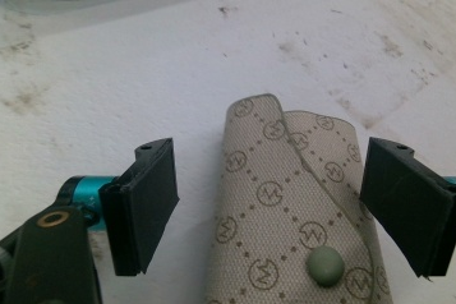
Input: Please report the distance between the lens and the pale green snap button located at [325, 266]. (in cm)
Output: About 9 centimetres.
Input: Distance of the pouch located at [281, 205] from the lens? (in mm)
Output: About 100 millimetres.
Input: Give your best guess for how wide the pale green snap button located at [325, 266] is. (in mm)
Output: About 13 millimetres.
